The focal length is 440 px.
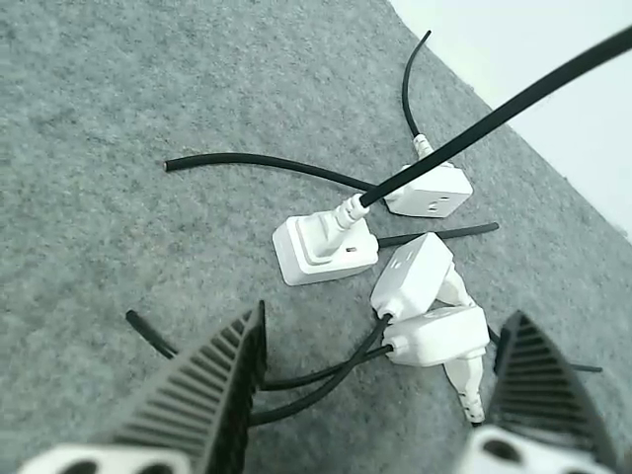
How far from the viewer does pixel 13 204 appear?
172mm

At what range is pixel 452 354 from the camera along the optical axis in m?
0.215

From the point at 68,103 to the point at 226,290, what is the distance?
0.110 metres

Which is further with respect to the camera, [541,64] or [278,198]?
[541,64]

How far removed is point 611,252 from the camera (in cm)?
40.2

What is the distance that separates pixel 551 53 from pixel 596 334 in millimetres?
225

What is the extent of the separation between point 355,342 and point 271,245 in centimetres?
6.4

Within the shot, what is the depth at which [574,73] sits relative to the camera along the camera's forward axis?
118 millimetres

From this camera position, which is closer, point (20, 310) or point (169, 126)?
point (20, 310)

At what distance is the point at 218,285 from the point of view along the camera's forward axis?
199 millimetres

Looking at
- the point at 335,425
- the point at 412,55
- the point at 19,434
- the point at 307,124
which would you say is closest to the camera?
the point at 19,434

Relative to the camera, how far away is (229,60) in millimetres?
262

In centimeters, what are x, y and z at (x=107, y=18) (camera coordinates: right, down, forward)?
(-10.7, -11.4, 23.1)

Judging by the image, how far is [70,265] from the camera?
6.81 inches

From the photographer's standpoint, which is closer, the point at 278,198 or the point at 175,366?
the point at 175,366

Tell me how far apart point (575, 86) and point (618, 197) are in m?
0.117

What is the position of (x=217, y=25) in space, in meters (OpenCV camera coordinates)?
(-0.058, -0.129, 0.270)

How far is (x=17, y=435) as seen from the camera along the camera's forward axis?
144 mm

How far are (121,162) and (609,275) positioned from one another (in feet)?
1.281

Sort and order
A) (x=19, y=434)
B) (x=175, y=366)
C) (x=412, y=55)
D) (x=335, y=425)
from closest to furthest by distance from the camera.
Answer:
(x=175, y=366) → (x=19, y=434) → (x=335, y=425) → (x=412, y=55)

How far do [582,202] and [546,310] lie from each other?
15.4cm

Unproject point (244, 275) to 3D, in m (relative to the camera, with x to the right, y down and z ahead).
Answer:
(-0.032, 0.017, 0.207)

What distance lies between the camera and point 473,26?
37.3 cm
